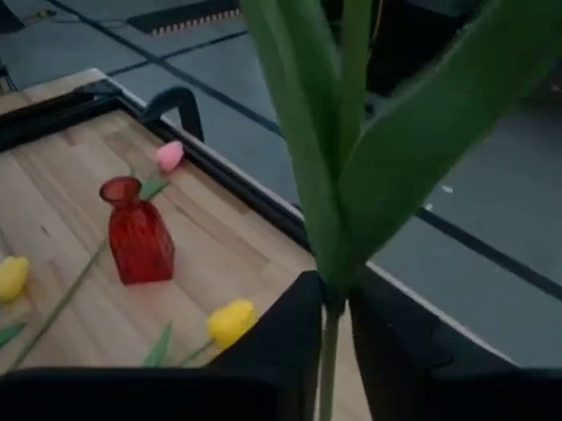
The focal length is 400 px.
The estimated width of the red vase is 5 cm.
Of the broad green leaf at (x=444, y=113) and the red vase, the more remote from the camera is the red vase.
